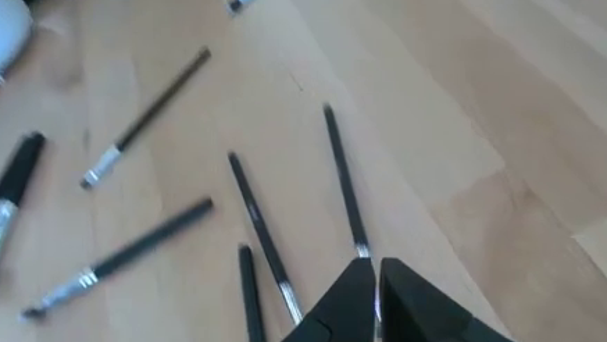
**Question:** Which side of the image centre is crowded by the makeup brush at (95, 273), left or right?
**Answer:** left

**Question:** To bring the makeup brush at (95, 273) to the middle of the view, should the viewport pan left or right?
**Answer:** left

**Question:** Panning which way, right or left, would be sensible if you want the thin dark brush handle at (178, 223) centred in the shot?
**Answer:** left

